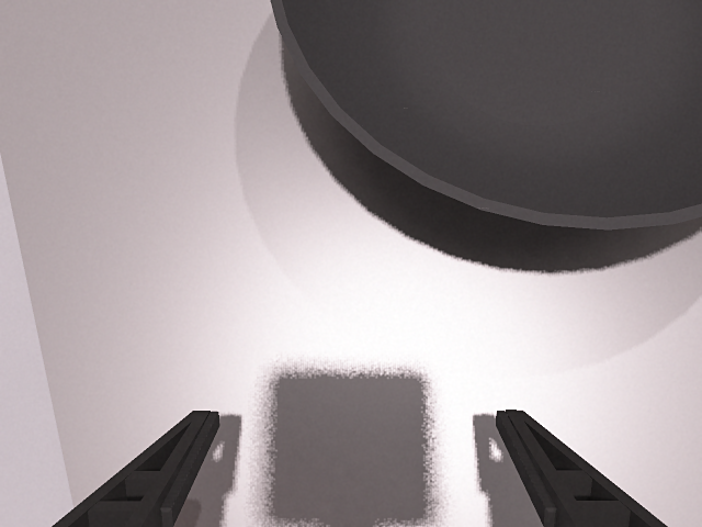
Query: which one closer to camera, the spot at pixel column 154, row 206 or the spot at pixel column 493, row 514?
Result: the spot at pixel column 493, row 514
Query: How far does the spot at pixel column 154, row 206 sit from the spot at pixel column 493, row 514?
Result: ~14.2 centimeters
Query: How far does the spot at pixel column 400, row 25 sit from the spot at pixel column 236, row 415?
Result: ~14.0 centimeters
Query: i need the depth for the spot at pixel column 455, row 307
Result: ~17.6 centimeters
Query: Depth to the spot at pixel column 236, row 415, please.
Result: ~17.2 centimeters
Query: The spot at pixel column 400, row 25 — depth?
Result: ~19.4 centimeters
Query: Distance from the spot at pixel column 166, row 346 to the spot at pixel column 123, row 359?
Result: ~1.4 centimeters
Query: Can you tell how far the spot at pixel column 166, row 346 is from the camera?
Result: ~17.8 centimeters
